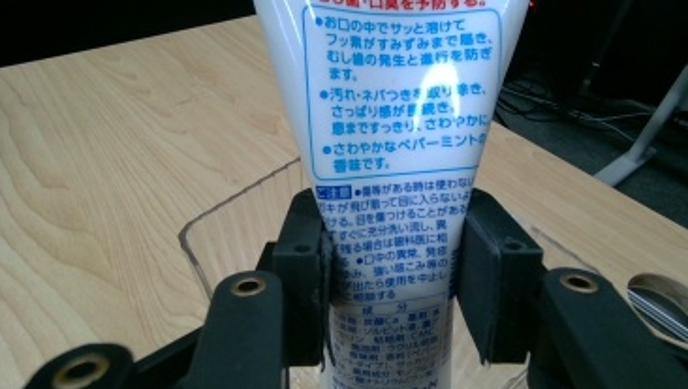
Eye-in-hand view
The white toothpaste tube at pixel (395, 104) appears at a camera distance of 77 mm.
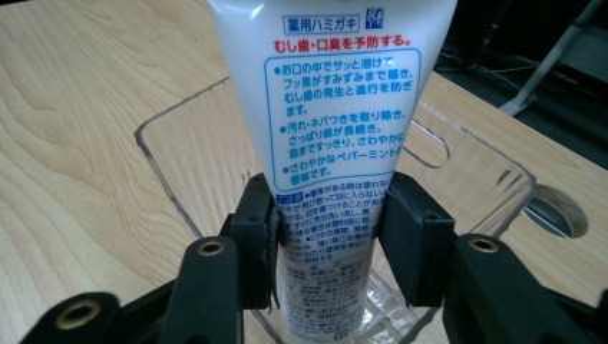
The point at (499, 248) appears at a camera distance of 66 mm.
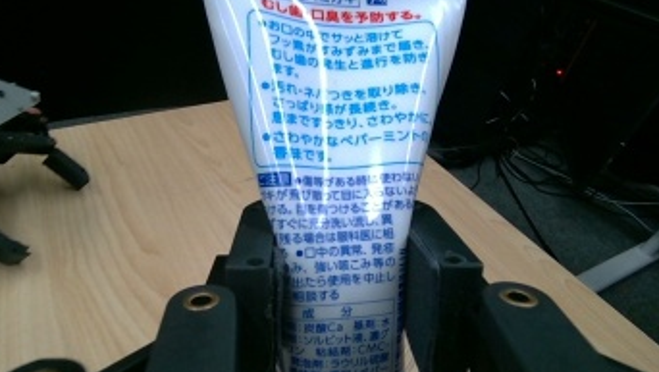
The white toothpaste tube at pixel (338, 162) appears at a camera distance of 83 mm.
